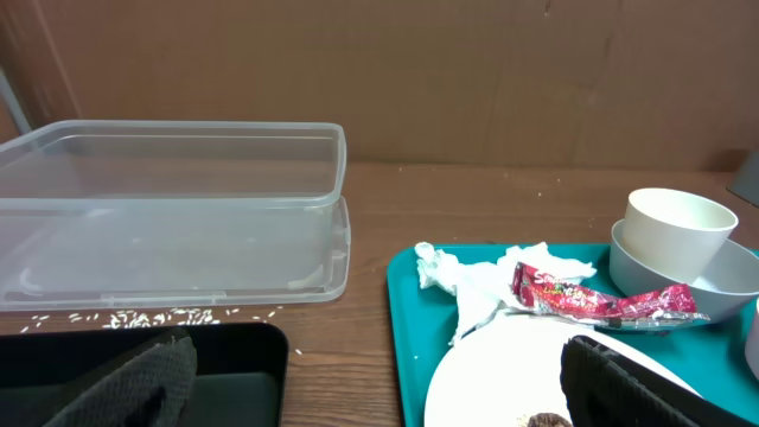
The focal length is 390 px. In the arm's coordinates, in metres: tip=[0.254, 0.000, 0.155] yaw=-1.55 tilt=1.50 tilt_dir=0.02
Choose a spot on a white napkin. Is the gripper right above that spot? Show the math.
White napkin: pixel (478, 282)
Where the gripper would land: below the image
Offset right in the image: about 0.094 m
Offset up in the image: about 0.200 m
Image right, in the arm's axes = (cos(yaw), sin(yaw)) = (cos(-1.55), sin(-1.55)) = (0.021, -1.000)
Image up, in the arm's axes = (-sin(yaw), cos(yaw)) = (1.000, 0.021)
Move = offset right * image right + offset up * image up = 0.094 * (0.021, -1.000) + 0.200 * (1.000, 0.021) = (0.202, -0.090) m
Target = tip + move = (0.254, 0.000) + (0.202, -0.090) = (0.456, -0.090) m
Length of the move = sqrt(0.202^2 + (-0.090)^2) = 0.221 m
Lined up (within 0.02 m)? 0.221 >= 0.02, so no
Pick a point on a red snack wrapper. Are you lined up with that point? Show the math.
Red snack wrapper: pixel (659, 308)
Where the gripper would land: below the image
Offset right in the image: about 0.219 m
Offset up in the image: about 0.150 m
Image right, in the arm's axes = (cos(yaw), sin(yaw)) = (cos(-1.55), sin(-1.55)) = (0.021, -1.000)
Image up, in the arm's axes = (-sin(yaw), cos(yaw)) = (1.000, 0.021)
Move = offset right * image right + offset up * image up = 0.219 * (0.021, -1.000) + 0.150 * (1.000, 0.021) = (0.155, -0.216) m
Target = tip + move = (0.254, 0.000) + (0.155, -0.216) = (0.409, -0.216) m
Length of the move = sqrt(0.155^2 + (-0.216)^2) = 0.266 m
Lined up (within 0.02 m)? 0.266 >= 0.02, so no
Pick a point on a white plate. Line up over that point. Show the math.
White plate: pixel (493, 386)
Where the gripper would land: below the image
Offset right in the image: about 0.086 m
Offset up in the image: about 0.105 m
Image right, in the arm's axes = (cos(yaw), sin(yaw)) = (cos(-1.55), sin(-1.55)) = (0.021, -1.000)
Image up, in the arm's axes = (-sin(yaw), cos(yaw)) = (1.000, 0.021)
Move = offset right * image right + offset up * image up = 0.086 * (0.021, -1.000) + 0.105 * (1.000, 0.021) = (0.107, -0.084) m
Target = tip + move = (0.254, 0.000) + (0.107, -0.084) = (0.361, -0.084) m
Length of the move = sqrt(0.107^2 + (-0.084)^2) = 0.136 m
Lined up to begin with (within 0.02 m)? 0.136 >= 0.02, so no
